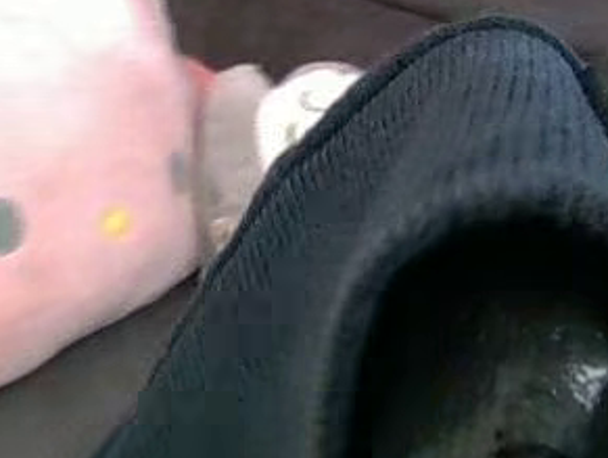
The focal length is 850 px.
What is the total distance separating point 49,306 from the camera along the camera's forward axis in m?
0.708

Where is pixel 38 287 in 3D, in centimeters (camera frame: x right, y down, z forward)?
(-19.8, 4.2, 69.6)

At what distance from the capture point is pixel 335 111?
9.4 centimetres

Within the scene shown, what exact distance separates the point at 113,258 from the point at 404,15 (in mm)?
433

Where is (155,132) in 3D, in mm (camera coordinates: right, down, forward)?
(-133, -90, 801)

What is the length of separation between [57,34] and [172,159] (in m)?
0.149

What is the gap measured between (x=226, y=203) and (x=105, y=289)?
0.130 m

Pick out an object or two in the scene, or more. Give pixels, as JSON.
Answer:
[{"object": "garment", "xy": [400, 333]}]

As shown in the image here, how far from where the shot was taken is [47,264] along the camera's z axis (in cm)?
69.9

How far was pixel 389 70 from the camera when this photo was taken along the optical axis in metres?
0.091

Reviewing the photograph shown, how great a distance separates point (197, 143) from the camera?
84.1 cm

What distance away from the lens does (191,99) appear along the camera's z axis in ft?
2.825

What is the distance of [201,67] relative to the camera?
3.101ft

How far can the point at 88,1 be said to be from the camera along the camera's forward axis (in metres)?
0.803
